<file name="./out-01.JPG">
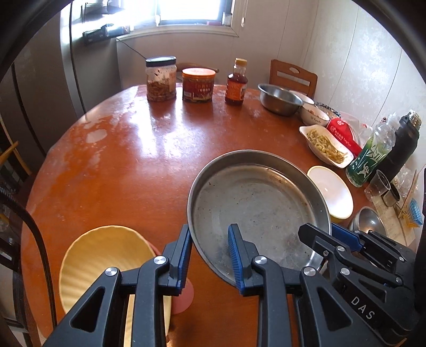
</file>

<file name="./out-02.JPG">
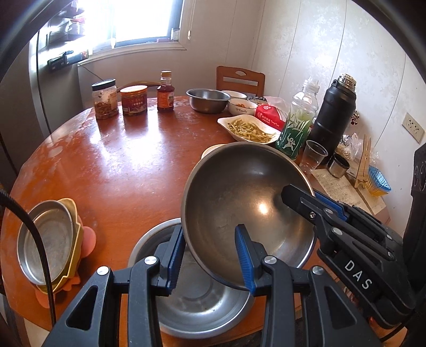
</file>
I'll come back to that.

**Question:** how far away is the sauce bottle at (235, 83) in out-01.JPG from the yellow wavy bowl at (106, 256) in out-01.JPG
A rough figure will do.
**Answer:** Close to 0.50 meters.

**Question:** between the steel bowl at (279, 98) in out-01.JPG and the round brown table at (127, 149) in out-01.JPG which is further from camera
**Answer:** Probably the steel bowl.

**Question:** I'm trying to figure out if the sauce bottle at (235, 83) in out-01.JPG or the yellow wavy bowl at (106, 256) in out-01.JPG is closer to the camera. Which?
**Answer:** The yellow wavy bowl is closer.

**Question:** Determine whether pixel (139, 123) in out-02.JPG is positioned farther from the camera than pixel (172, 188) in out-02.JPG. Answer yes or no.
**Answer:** yes

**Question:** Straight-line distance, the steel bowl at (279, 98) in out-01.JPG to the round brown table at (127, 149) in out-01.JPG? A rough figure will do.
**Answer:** Somewhere around 0.44 meters.

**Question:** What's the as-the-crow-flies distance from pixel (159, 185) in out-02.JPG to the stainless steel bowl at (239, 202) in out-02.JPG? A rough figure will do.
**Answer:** Just about 0.19 meters.

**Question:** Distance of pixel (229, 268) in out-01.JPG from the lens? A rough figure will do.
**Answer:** 0.12 meters, roughly.

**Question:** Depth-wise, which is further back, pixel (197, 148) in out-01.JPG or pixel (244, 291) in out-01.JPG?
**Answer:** Pixel (197, 148) in out-01.JPG.

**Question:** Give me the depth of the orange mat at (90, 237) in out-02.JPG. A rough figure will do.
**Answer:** Close to 0.17 meters.

